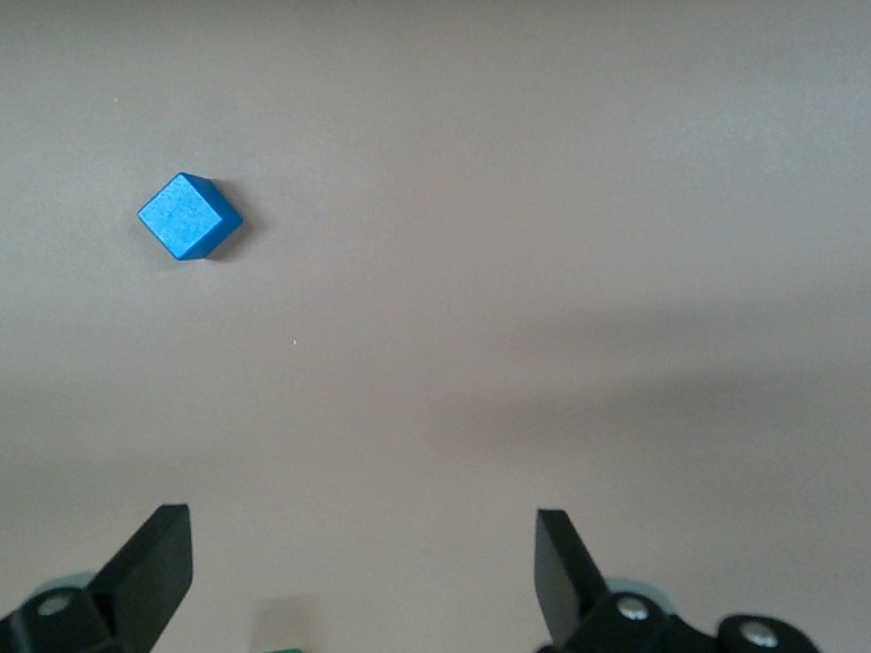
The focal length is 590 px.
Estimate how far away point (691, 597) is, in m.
0.523
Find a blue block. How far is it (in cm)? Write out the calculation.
Pixel: (190, 217)
Opposite edges: (163, 242), (217, 191)
Size in the image = √((217 - 163)² + (242 - 191)²) = 74 px
Actual size ≈ 5.7 cm
Depth = focal length · actual size / size in the image = 590 · 5.7 / 74 = 45.4 cm
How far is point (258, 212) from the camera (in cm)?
48.7
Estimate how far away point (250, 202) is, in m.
0.487
